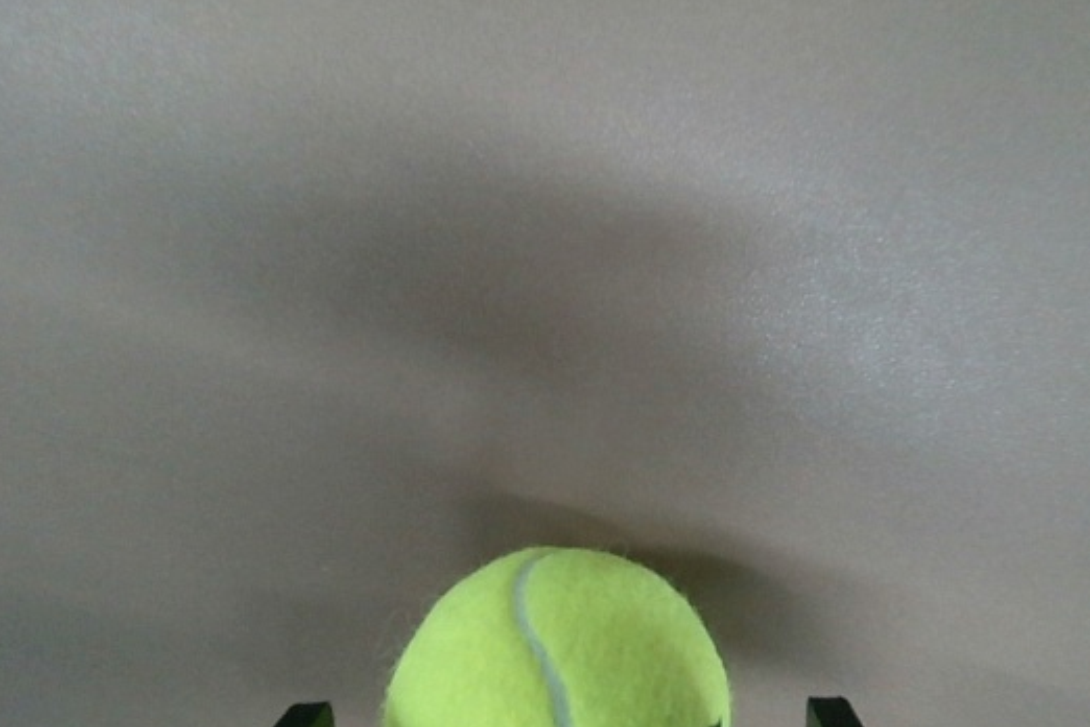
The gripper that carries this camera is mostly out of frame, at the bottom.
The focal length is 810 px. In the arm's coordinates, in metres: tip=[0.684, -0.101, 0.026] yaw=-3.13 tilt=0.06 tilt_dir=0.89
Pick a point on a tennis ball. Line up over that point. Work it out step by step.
Tennis ball: at (558, 709)
Spot straight below the gripper: (571, 715)
Offset right in the picture ≈ 0.001 m
Offset up in the picture ≈ 0.017 m
Picture right, in the arm's axes = (cos(yaw), sin(yaw)) = (cos(-3.13), sin(-3.13)) = (-1.000, -0.012)
Picture up, in the arm's axes = (-sin(yaw), cos(yaw)) = (0.012, -1.000)
Move = offset right × picture right + offset up × picture up = 0.001 × (-1.000, -0.012) + 0.017 × (0.012, -1.000) = (-0.001, -0.017) m
New position = tip + move = (0.684, -0.101) + (-0.001, -0.017) = (0.683, -0.118) m
Distance to move = √((-0.001)² + (-0.017)²) = 0.017 m
Lined up before moving (within 0.02 m)? 0.017 < 0.02, so yes
